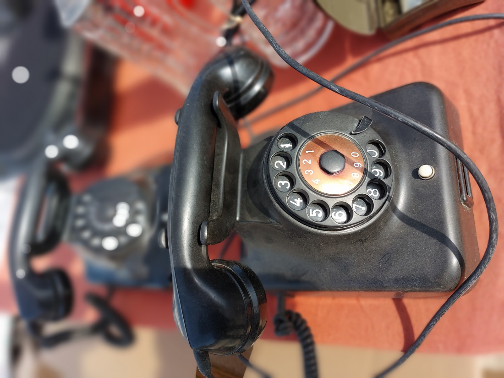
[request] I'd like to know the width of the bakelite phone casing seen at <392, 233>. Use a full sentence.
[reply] For the bakelite phone casing seen at <392, 233>, the width is 16.3 cm.
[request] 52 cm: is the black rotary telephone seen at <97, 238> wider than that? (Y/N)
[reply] N
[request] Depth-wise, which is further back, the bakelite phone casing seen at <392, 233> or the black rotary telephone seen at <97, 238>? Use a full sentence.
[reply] Of the two, the bakelite phone casing seen at <392, 233> and the black rotary telephone seen at <97, 238>, the farther is the black rotary telephone.
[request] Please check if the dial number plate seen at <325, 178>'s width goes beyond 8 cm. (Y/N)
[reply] N
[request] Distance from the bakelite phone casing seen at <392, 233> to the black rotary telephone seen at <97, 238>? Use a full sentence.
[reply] From the black rotary telephone seen at <97, 238> to the bakelite phone casing seen at <392, 233> it is 29.4 cm.
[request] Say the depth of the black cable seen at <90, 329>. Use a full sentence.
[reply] The black cable seen at <90, 329> is at a depth of 56.5 cm.
